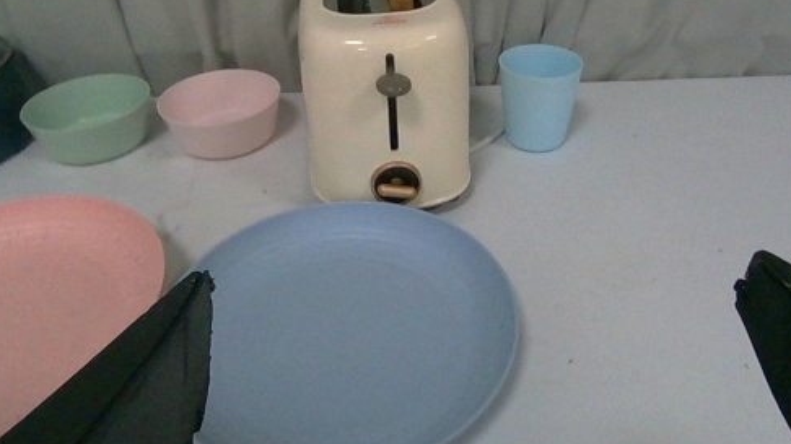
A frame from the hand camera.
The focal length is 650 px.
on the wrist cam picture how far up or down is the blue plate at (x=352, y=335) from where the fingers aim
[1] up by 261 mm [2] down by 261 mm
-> 2
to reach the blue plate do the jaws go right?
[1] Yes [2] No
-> 2
